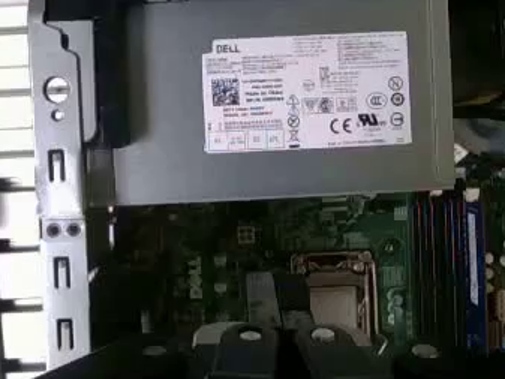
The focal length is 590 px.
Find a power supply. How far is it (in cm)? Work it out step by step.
Location: (270, 108)
Endpoints: (78, 83), (448, 64)
Span in pixels = √((448 − 78)² + (83 − 64)²) = 370 px
Actual span ≈ 13.7 cm
Depth = focal length × actual span ÷ span in pixels = 590 × 13.7 ÷ 370 = 21.8 cm
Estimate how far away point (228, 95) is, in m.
0.22
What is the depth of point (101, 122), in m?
0.21
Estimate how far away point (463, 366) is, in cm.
10.5
